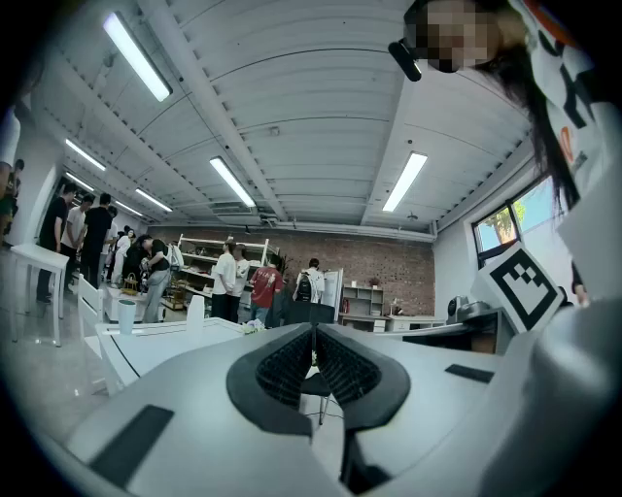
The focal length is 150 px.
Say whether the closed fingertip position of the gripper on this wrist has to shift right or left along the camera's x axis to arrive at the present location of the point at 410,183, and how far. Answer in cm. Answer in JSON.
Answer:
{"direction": "right", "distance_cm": 124.6}

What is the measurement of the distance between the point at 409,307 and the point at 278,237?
138.89 inches

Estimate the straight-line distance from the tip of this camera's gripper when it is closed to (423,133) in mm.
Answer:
2168

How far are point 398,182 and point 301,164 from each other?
1.42 metres

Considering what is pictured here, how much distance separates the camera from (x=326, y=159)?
191.0 cm

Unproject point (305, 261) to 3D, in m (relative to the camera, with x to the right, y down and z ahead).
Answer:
(-0.212, 0.290, 3.396)

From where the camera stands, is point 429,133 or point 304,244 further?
point 304,244

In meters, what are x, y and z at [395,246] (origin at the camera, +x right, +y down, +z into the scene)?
(1.924, -0.076, 3.266)

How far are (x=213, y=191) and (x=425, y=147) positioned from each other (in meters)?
4.04

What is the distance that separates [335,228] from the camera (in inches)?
124.49

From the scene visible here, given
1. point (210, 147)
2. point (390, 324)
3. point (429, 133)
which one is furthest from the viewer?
point (390, 324)

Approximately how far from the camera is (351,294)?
9.969ft

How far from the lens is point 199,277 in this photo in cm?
335.0

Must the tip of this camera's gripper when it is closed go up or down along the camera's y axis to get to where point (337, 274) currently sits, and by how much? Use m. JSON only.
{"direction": "down", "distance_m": 0.354}

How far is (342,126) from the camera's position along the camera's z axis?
4.562ft

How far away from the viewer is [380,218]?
321.4cm

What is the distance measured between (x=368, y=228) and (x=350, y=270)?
39.69 inches

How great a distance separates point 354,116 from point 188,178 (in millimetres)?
3378

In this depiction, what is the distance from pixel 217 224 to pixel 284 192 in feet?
8.87

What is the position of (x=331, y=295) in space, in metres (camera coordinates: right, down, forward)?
(0.277, 0.752, 2.301)

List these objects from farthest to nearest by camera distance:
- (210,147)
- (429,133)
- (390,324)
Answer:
(390,324) → (210,147) → (429,133)

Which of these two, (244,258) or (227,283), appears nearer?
(227,283)

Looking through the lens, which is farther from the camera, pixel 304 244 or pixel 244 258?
pixel 304 244

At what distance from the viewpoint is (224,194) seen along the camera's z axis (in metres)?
2.98

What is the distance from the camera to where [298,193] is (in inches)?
109.74

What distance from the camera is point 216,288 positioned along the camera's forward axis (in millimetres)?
2007

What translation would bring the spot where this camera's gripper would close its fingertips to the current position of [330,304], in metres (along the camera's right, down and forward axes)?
(0.251, 0.833, 2.150)
